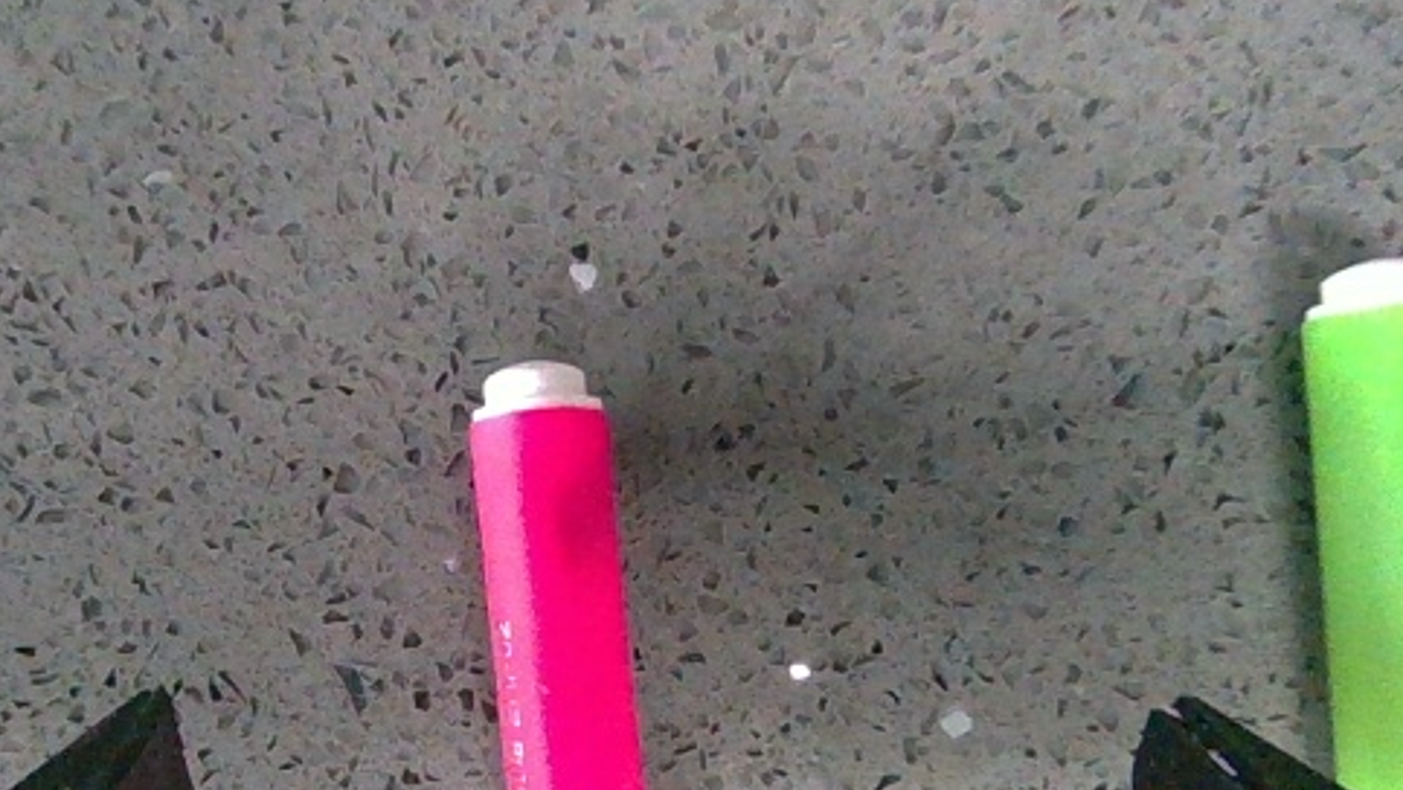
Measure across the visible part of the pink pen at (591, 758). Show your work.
Physical span ≈ 1.4 cm
Endpoints: (506, 767), (639, 753)
Span in the image = √((639 − 506)² + (767 − 753)²) = 134 px
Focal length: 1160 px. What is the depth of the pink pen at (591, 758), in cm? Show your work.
Distance = focal length × physical span / span in the image = 1160 × 1.4 / 134 = 12.1 cm
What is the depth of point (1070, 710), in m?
0.133
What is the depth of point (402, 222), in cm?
14.0
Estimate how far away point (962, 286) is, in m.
0.138
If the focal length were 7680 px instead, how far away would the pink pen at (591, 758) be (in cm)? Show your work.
Distance = focal length × physical span / span in the image = 7680 × 1.4 / 134 = 80.2 cm
